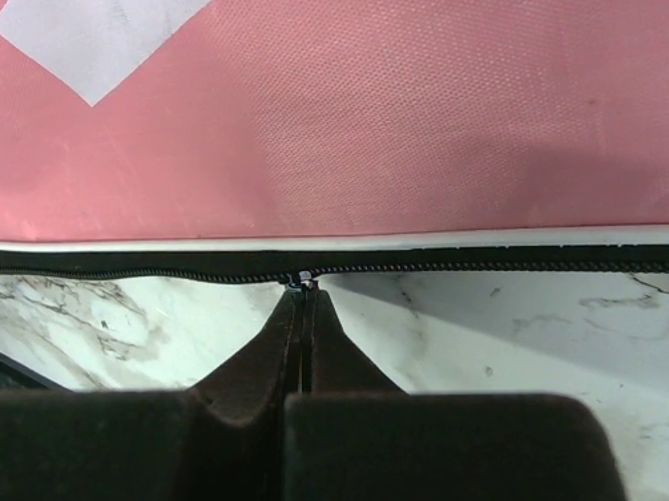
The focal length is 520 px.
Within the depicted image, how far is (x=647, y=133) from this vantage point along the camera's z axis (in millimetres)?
99

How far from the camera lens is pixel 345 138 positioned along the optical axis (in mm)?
126

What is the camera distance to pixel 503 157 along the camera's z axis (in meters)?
0.112

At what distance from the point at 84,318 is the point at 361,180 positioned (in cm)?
18.1

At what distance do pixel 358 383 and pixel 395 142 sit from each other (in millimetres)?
61

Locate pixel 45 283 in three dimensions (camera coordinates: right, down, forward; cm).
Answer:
(-13.9, 1.6, 24.9)

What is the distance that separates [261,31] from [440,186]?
0.183 ft

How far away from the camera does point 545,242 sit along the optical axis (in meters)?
0.119

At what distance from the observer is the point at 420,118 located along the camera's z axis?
0.378 feet

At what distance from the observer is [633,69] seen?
0.306ft

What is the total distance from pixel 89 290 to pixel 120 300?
0.061 ft

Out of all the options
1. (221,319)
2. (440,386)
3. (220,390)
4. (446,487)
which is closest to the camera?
(446,487)

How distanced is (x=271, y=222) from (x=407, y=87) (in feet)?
0.200

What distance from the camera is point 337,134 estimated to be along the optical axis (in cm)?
12.7

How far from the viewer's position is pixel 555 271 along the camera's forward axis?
0.405 ft

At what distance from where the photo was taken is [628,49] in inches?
3.61

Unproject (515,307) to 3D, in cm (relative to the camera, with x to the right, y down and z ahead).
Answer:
(4.6, 1.5, 13.5)

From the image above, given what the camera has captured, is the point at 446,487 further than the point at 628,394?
No

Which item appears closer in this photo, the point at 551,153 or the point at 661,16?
the point at 661,16

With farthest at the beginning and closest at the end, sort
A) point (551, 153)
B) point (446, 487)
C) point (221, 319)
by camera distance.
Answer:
point (221, 319) → point (551, 153) → point (446, 487)

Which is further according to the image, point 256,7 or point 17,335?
point 17,335

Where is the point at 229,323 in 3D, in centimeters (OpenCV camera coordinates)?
(-3.9, 2.7, 19.7)
